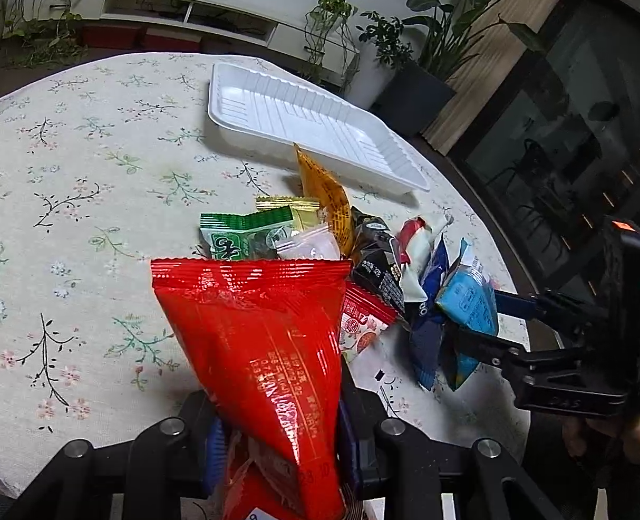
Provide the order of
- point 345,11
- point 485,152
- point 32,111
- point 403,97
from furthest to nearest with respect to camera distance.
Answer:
point 485,152 > point 403,97 > point 345,11 > point 32,111

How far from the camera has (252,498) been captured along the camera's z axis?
7.0 centimetres

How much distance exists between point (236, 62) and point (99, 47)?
1.618 meters

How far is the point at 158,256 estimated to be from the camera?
179 millimetres

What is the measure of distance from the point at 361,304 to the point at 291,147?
19.1 centimetres

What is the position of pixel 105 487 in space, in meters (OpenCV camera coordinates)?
(-0.050, 0.054, 0.051)

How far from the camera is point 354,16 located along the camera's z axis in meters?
1.635

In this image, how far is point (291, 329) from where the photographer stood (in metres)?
0.090

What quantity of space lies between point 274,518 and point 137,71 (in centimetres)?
46.0

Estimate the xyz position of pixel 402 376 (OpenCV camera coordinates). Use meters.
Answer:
(0.060, 0.081, 0.214)

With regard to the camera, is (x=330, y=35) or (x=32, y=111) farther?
(x=330, y=35)

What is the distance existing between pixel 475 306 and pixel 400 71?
212.2cm

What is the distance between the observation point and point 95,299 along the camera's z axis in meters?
0.143

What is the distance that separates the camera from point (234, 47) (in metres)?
1.648

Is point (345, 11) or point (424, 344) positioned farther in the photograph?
point (345, 11)

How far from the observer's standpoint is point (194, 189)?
23.3 centimetres

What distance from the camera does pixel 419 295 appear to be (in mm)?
214

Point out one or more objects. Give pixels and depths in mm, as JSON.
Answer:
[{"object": "floral cloth", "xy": [54, 219], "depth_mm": 154}, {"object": "large red snack bag", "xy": [259, 334], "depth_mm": 86}, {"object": "green packet", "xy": [240, 238], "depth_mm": 205}]
